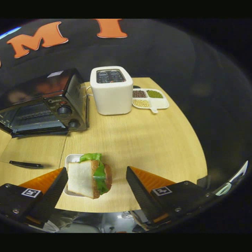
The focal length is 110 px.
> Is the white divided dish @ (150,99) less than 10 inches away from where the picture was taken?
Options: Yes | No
No
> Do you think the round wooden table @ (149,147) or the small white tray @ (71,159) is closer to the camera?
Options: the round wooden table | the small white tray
the small white tray
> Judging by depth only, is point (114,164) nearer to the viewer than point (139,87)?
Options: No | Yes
Yes
